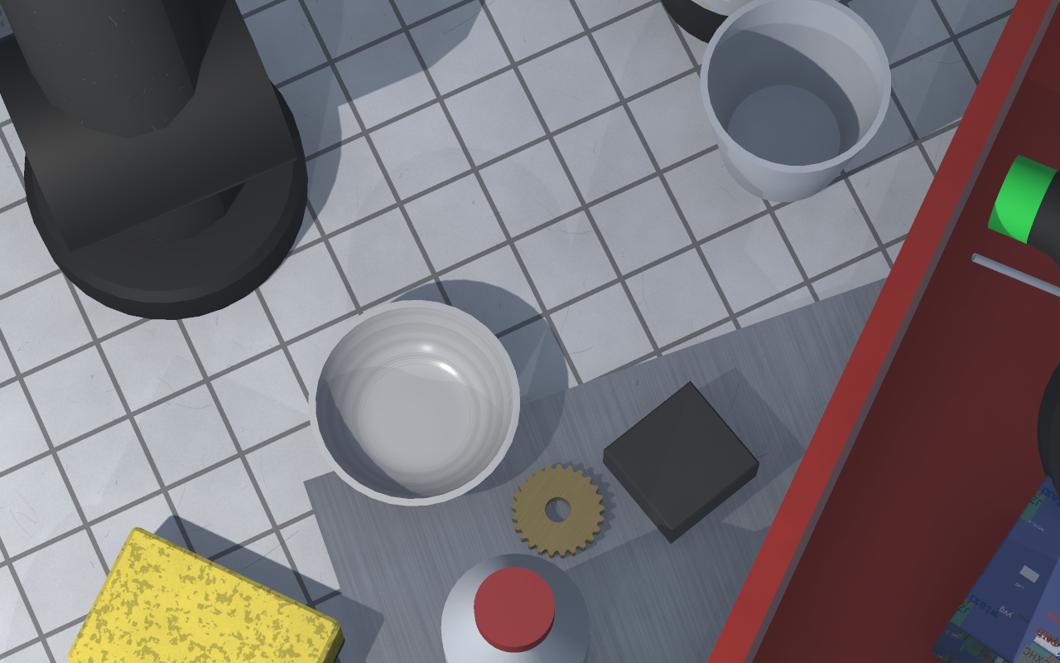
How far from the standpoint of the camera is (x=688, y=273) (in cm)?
143.8

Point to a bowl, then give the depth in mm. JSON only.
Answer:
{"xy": [414, 403], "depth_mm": 1418}

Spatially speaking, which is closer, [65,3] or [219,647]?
[65,3]

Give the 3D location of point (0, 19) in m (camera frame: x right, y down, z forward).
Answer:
(-0.328, -0.193, 2.109)

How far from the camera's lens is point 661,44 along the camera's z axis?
1.464 m

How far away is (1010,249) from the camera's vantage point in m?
1.437

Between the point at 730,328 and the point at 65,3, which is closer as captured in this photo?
the point at 65,3

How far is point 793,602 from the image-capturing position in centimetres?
139.9

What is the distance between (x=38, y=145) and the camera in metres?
1.291

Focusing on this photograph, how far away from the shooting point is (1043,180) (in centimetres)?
127.9

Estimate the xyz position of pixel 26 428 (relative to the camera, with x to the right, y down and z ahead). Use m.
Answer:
(-0.210, 0.041, 1.422)

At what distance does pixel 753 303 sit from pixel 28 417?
0.308 m

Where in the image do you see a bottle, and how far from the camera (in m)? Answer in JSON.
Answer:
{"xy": [515, 614], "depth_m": 1.257}

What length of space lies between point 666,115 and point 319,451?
0.207 metres

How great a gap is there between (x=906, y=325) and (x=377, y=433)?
0.224m

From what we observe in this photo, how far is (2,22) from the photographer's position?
2108mm

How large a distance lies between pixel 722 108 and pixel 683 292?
0.079m

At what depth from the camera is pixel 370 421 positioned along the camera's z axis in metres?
1.416

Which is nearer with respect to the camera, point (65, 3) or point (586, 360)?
point (65, 3)
